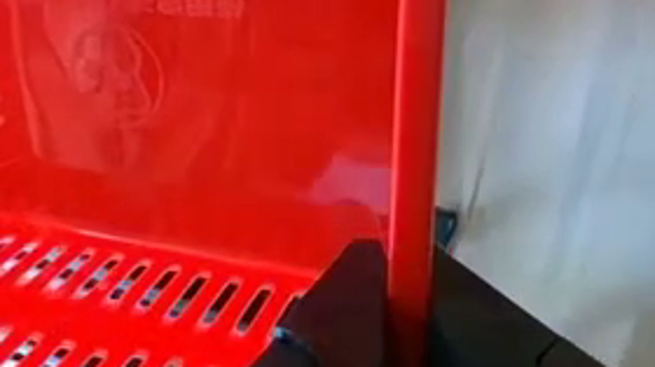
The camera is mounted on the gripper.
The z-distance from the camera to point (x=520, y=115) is 209 millimetres.
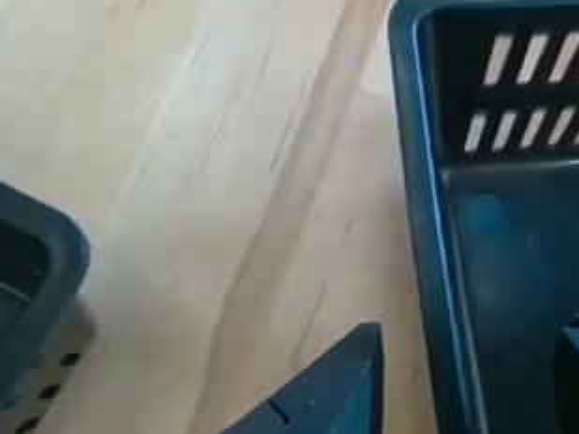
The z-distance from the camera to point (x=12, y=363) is 95 millimetres.
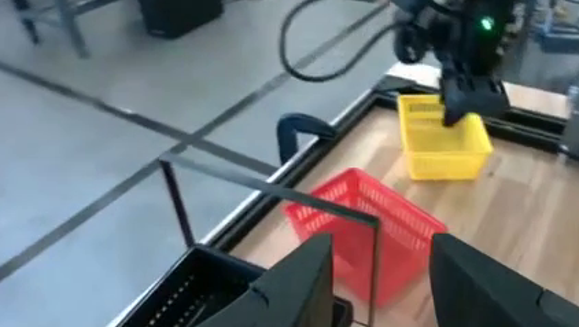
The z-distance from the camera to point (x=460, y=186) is 580 millimetres.
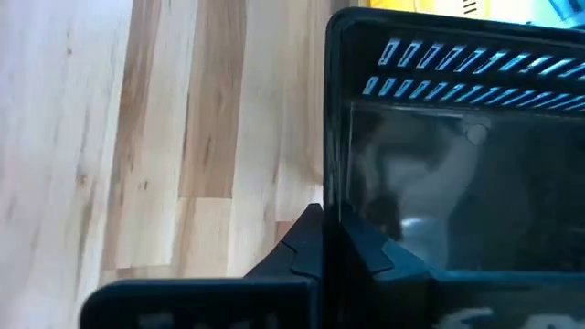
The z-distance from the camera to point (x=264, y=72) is 271 millimetres.
